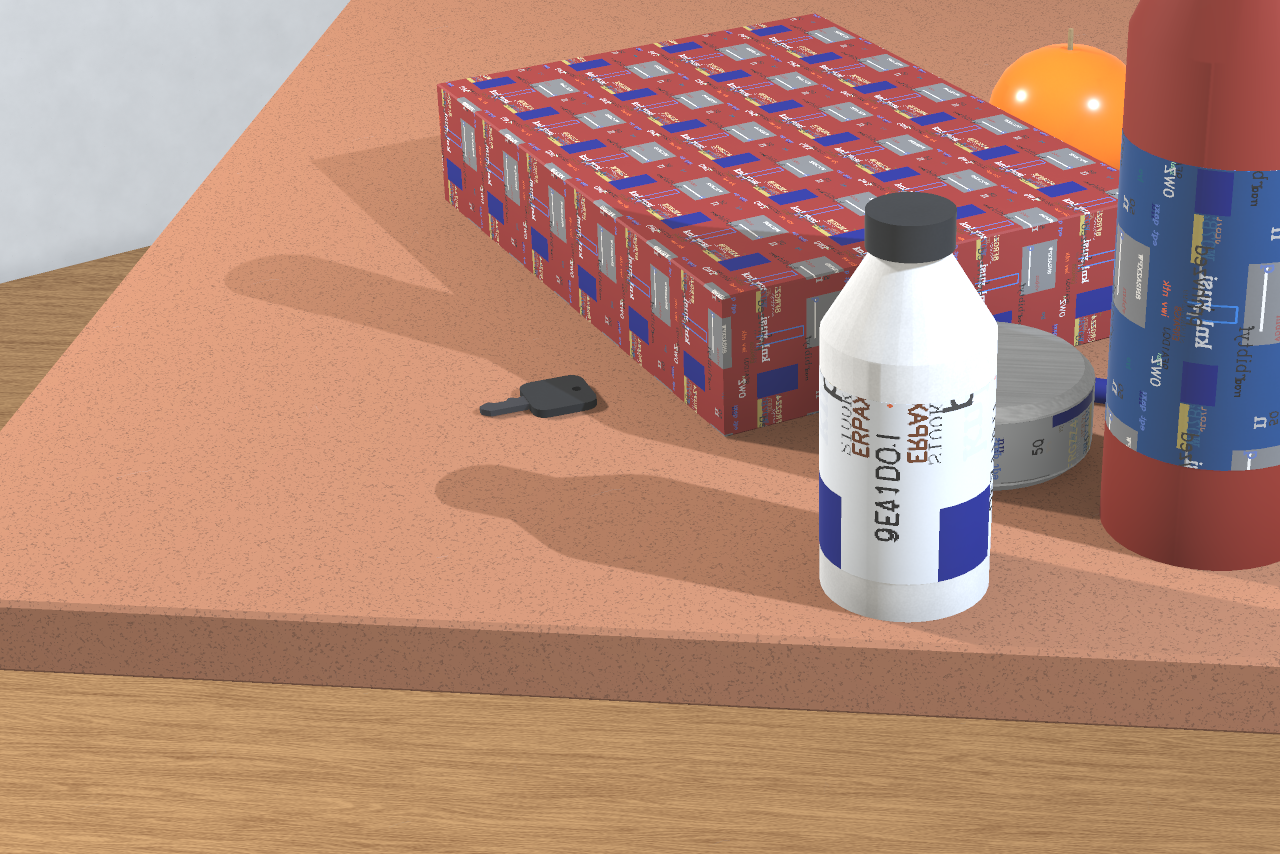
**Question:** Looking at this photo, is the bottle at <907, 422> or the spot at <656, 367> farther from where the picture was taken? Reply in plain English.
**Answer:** Farther: the spot at <656, 367>

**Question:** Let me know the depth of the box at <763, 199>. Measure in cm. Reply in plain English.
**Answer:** That's 102.2cm.

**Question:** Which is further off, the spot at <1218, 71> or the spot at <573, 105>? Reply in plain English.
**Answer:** The spot at <573, 105> sits farther back.

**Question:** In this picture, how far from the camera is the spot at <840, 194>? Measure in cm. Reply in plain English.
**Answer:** Estimated at 102.4cm.

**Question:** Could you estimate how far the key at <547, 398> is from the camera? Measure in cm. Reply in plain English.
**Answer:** Around 98.9cm.

